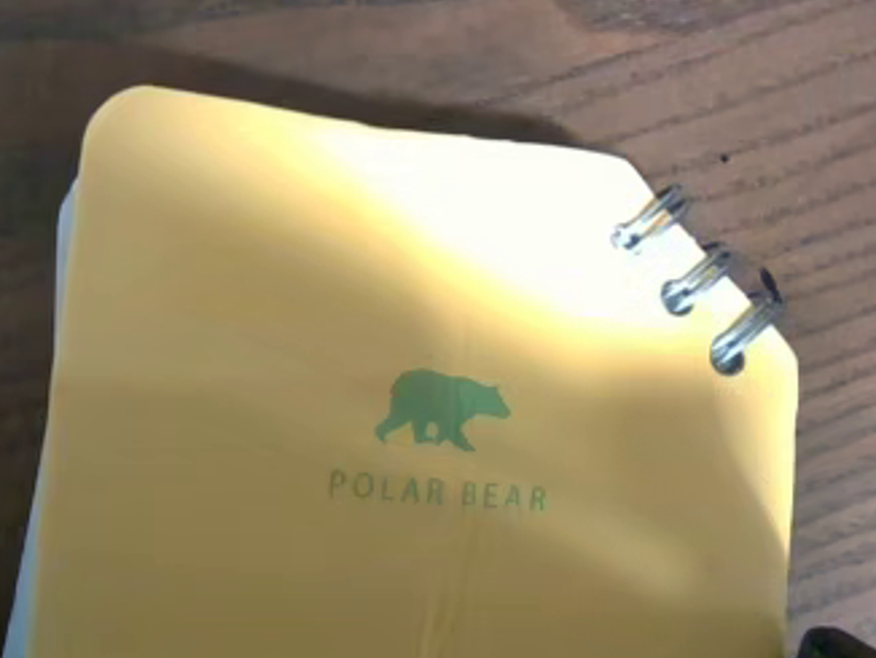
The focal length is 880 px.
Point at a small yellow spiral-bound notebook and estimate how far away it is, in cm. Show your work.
Location: (417, 490)
Endpoints: (44, 466), (787, 501)
Span in pixels = sqrt((787 - 44)**2 + (501 - 466)**2) = 744 px
Physical span ~ 8.0 cm
Distance = focal length * physical span / span in pixels = 880 * 8.0 / 744 = 9.5 cm
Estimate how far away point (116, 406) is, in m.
0.09
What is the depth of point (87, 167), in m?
0.09
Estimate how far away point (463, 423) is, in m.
0.09
